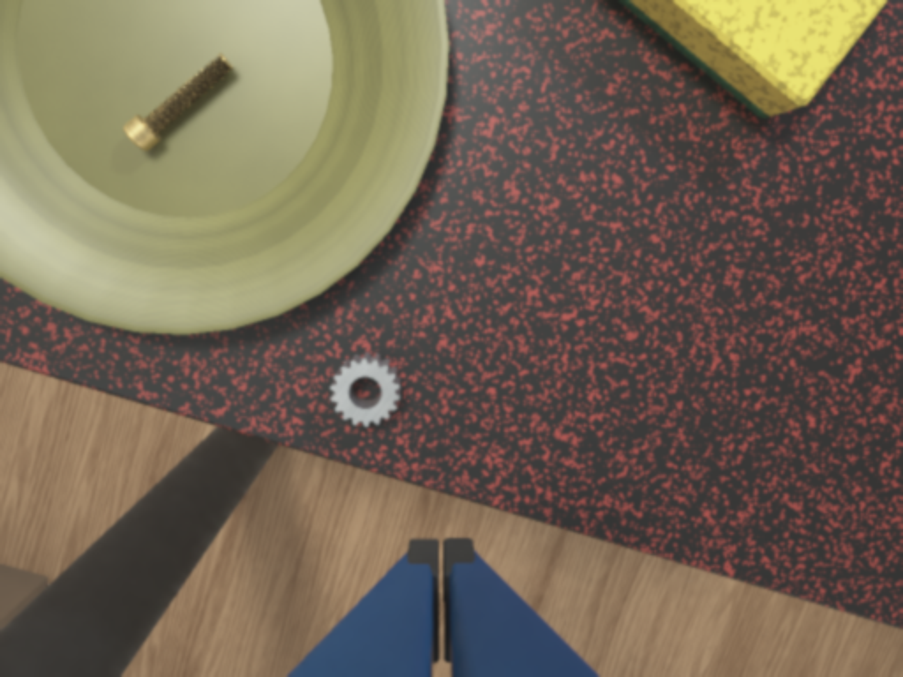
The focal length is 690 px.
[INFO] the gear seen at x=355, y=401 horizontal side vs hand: Left.
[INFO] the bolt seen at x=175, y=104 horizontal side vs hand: Left.
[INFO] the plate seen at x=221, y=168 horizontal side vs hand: Left.
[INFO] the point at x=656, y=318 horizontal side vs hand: Right.
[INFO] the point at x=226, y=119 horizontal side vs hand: Left.
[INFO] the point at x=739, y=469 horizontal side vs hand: Right.
